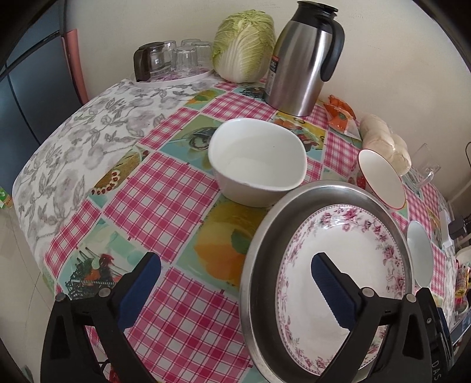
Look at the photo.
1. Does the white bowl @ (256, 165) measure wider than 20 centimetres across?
No.
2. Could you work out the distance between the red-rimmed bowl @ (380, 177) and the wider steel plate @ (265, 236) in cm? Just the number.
25.9
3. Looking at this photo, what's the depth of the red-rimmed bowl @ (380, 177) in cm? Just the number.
23.9
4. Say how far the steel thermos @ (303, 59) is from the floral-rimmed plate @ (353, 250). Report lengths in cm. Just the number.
34.1
